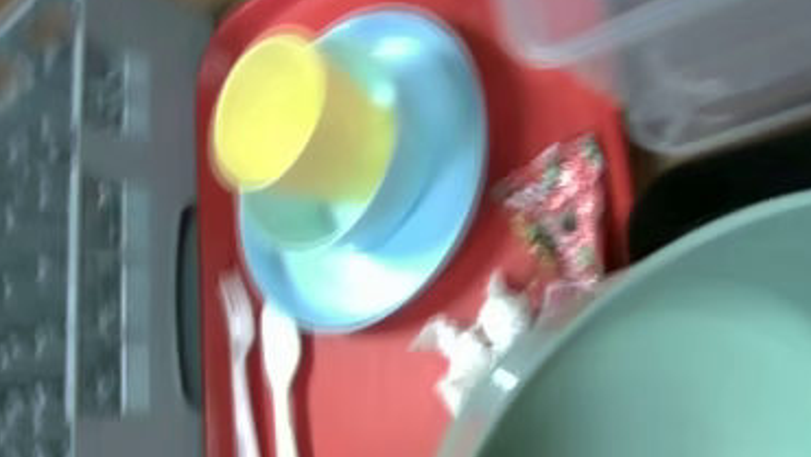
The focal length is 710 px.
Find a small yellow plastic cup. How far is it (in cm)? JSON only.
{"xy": [300, 127], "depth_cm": 32.9}
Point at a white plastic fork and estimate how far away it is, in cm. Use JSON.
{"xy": [280, 346], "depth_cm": 43.9}
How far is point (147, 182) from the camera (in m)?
0.469
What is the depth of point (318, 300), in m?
0.421
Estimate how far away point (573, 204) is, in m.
0.333
